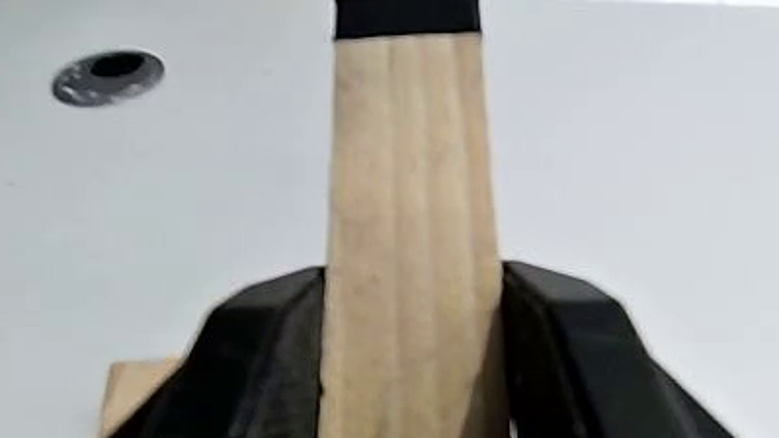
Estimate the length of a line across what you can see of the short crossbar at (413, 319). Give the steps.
Real size ≈ 2.6 cm
Edge pixels: (325, 319), (498, 319)
Size in pixels = 498 - 325 = 173 px
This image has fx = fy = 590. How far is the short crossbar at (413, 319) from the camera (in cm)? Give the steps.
Distance from the camera = focal length × real size / size in pixels = 590 × 2.6 / 173 = 8.9 cm
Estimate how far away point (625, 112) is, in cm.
30.3
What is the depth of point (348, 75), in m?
0.104
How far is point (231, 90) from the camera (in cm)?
32.7
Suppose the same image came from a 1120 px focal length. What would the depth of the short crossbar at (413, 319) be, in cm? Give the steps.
Distance from the camera = focal length × real size / size in pixels = 1120 × 2.6 / 173 = 16.8 cm
